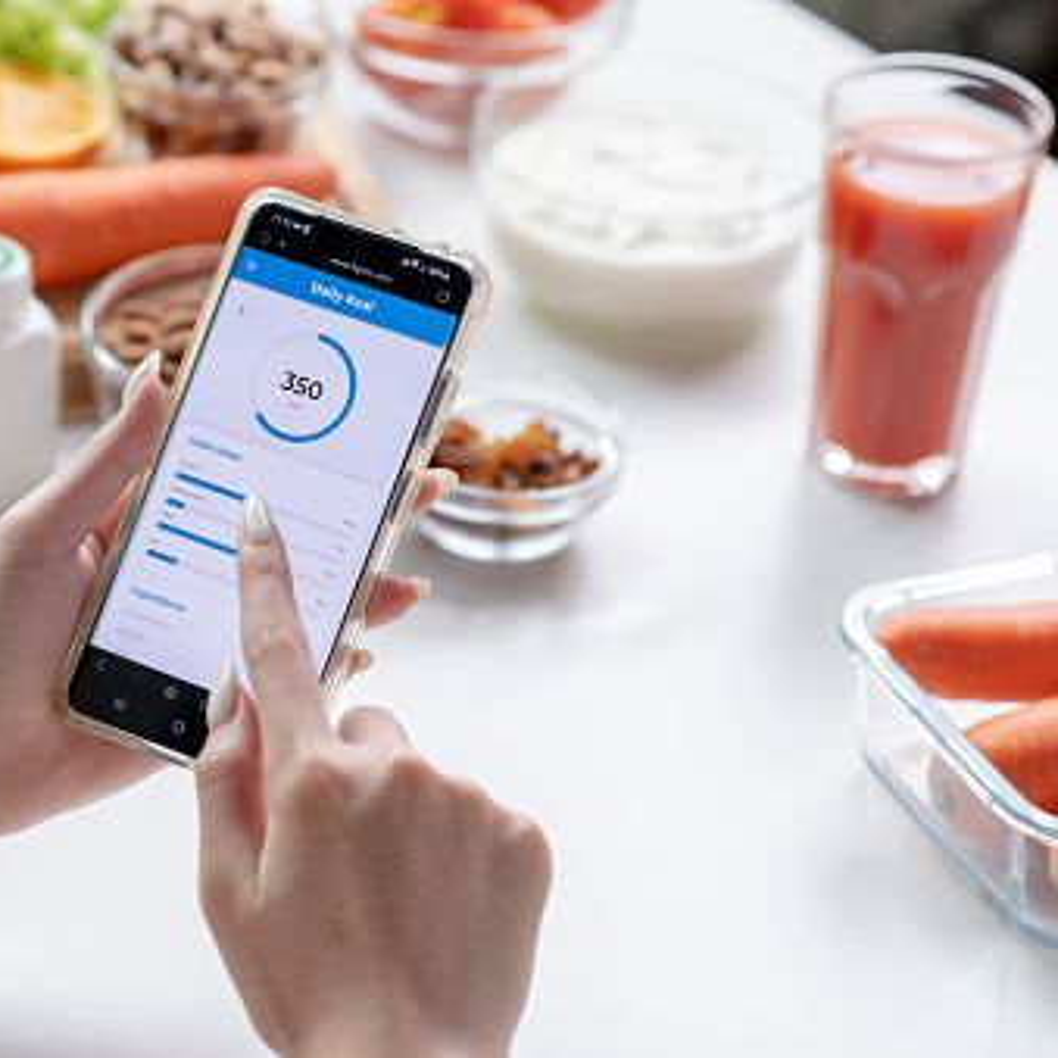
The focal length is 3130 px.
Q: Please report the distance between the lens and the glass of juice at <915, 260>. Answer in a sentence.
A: The glass of juice at <915, 260> is at a depth of 1.035 metres.
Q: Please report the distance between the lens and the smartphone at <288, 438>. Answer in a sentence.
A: The smartphone at <288, 438> is at a depth of 0.885 metres.
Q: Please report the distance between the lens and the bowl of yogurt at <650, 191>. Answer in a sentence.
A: The bowl of yogurt at <650, 191> is at a depth of 1.164 metres.
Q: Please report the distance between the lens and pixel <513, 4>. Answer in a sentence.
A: Pixel <513, 4> is at a depth of 1.284 metres.
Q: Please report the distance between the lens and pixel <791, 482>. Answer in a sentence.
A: Pixel <791, 482> is at a depth of 1.089 metres.
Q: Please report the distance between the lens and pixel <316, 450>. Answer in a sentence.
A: Pixel <316, 450> is at a depth of 0.883 metres.
